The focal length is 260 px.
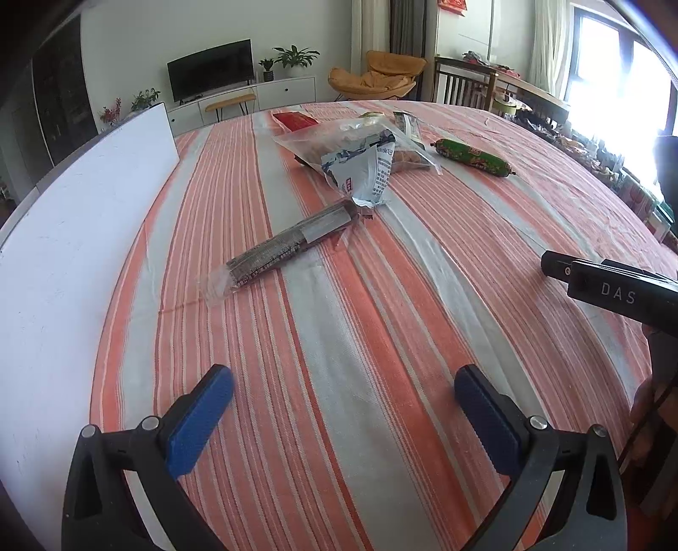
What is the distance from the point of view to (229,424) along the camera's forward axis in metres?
0.098

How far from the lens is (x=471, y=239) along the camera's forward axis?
6.89 inches

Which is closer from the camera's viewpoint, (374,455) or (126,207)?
(374,455)

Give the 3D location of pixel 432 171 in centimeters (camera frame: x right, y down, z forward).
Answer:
(9.5, -12.6, 24.3)

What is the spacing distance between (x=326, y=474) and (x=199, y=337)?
0.095 meters

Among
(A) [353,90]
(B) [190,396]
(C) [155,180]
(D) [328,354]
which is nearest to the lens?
(B) [190,396]

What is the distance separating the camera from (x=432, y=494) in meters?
0.079

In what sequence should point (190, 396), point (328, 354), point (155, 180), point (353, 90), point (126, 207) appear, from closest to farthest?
point (190, 396) → point (328, 354) → point (126, 207) → point (155, 180) → point (353, 90)

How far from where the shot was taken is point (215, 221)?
0.626 ft

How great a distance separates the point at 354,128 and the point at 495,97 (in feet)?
6.504

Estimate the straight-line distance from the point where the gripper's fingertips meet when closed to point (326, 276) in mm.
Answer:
49

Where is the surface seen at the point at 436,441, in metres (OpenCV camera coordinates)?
(0.040, 0.064, 0.094)

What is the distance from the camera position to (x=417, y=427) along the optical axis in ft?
0.324

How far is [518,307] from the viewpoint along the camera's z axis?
13.6 centimetres

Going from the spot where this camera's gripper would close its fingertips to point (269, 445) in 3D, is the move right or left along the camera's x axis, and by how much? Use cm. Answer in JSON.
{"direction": "left", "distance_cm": 3.1}

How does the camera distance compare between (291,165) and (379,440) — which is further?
(291,165)

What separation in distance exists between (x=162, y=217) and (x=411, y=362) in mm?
249

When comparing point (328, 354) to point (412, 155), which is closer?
point (328, 354)

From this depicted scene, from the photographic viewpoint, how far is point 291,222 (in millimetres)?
185

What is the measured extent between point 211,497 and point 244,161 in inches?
12.34

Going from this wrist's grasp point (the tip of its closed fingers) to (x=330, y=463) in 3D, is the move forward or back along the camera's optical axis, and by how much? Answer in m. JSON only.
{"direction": "back", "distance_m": 0.041}

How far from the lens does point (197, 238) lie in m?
0.178

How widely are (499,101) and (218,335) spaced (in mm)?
2183

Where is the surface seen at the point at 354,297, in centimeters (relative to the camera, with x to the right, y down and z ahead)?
(0.7, 0.3, 14.2)

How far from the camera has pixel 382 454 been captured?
0.092 m

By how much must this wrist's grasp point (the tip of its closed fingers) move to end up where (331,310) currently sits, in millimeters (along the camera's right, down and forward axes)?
(-6, -25, 7)

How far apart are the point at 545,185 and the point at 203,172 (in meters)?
0.448
